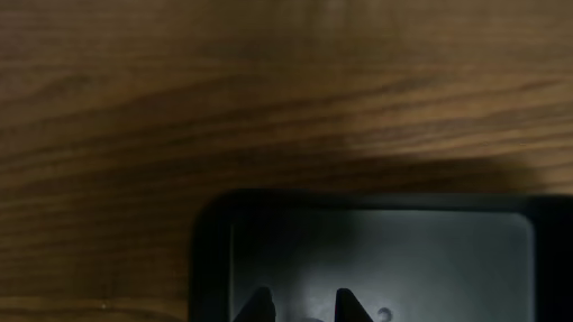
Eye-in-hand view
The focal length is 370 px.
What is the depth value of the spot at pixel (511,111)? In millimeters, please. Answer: 205 millimeters
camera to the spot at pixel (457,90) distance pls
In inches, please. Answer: 8.1 inches
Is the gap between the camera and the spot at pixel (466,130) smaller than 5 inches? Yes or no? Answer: No
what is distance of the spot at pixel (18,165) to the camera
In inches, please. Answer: 8.0 inches
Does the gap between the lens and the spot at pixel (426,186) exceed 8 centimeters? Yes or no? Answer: Yes
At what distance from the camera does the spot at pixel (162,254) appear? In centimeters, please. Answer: 19.7 centimeters
